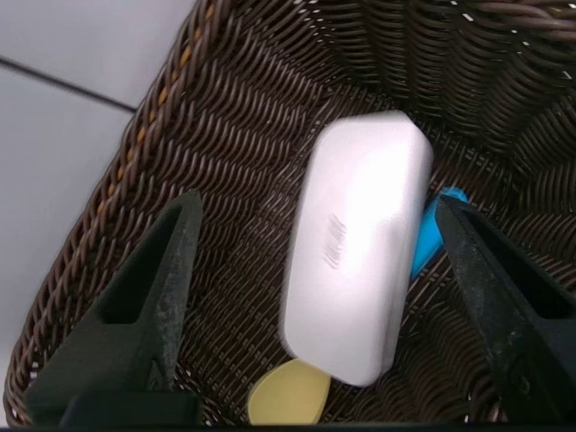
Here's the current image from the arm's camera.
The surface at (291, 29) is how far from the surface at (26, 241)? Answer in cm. 17
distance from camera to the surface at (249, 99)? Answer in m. 0.21
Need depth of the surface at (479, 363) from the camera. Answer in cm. 14
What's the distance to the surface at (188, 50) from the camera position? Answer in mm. 172
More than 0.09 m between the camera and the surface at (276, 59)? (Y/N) Y
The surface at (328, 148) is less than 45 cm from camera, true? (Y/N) Y
